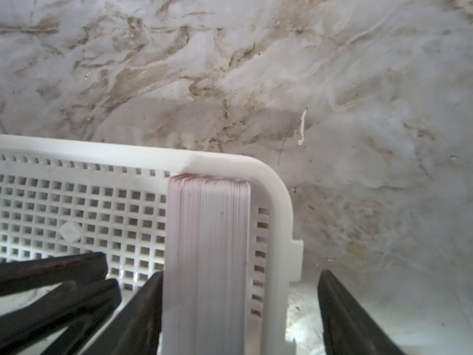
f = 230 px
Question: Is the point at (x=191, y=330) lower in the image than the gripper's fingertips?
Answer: Yes

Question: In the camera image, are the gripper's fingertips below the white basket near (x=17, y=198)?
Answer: Yes

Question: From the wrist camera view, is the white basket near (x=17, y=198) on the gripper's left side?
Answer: Yes

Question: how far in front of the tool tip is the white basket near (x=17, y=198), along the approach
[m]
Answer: 0.058 meters

